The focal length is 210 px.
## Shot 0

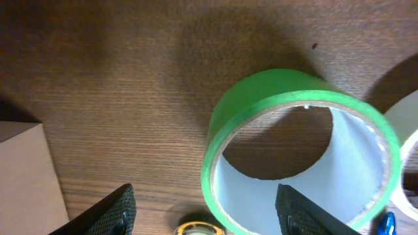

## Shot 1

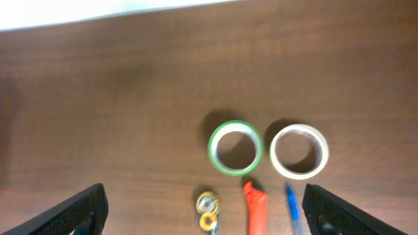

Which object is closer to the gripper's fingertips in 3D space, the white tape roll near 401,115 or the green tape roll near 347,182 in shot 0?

the green tape roll

